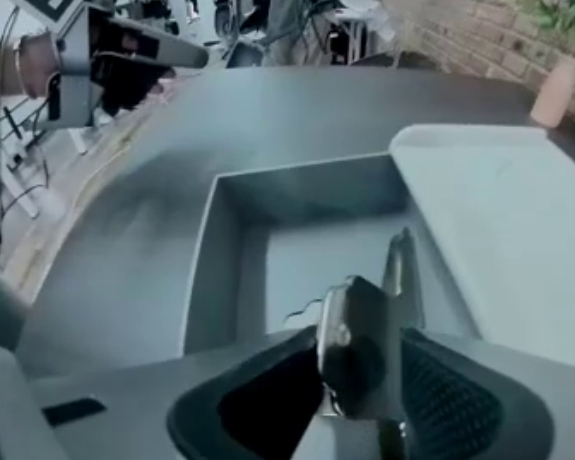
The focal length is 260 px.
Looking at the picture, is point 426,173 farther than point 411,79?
No

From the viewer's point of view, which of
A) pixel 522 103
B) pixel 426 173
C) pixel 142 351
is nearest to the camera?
pixel 426 173

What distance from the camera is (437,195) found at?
0.384 ft

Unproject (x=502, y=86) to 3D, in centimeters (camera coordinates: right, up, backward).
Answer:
(47.7, 33.3, -40.0)

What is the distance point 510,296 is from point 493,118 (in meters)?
0.383

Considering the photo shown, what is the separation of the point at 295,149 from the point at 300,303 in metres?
0.185

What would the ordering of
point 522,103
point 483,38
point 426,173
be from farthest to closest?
point 483,38
point 522,103
point 426,173

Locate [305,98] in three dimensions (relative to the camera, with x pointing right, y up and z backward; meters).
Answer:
(0.021, 0.211, -0.386)

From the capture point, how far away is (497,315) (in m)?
0.077

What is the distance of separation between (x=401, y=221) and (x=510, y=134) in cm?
11.0

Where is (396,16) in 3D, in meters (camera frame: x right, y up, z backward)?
(0.694, 1.550, -1.377)

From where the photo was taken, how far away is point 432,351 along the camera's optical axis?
3.03 inches

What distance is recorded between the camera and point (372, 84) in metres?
0.409

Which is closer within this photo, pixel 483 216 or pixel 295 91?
pixel 483 216

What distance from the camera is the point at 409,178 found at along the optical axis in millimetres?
128

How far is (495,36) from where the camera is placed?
48.8 centimetres

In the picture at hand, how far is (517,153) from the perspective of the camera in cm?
12.6

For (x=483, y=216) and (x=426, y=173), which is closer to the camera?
(x=483, y=216)

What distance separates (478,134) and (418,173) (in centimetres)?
6.6

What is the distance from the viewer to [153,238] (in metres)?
0.230

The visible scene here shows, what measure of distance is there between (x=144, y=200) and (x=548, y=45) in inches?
33.04

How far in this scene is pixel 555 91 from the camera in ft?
0.783

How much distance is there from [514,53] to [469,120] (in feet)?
1.571
